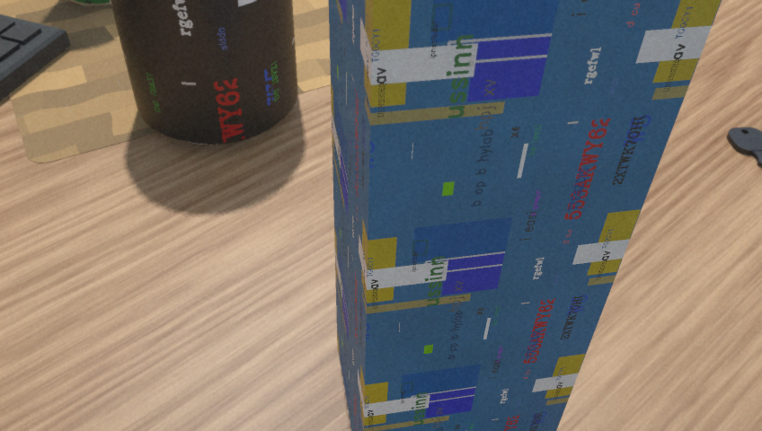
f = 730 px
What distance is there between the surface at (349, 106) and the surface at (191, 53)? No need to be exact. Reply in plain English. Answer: 20 cm or so.
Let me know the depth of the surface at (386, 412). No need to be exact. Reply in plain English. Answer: I'd estimate 22 cm.
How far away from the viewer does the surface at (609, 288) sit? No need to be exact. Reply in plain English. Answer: It's 20 cm away.
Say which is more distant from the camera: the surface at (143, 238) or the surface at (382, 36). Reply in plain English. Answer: The surface at (143, 238) is more distant.
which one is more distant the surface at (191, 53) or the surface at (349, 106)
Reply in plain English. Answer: The surface at (191, 53) sits farther back.
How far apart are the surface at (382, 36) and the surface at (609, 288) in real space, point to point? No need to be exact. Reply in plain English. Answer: About 10 cm, straight-line.
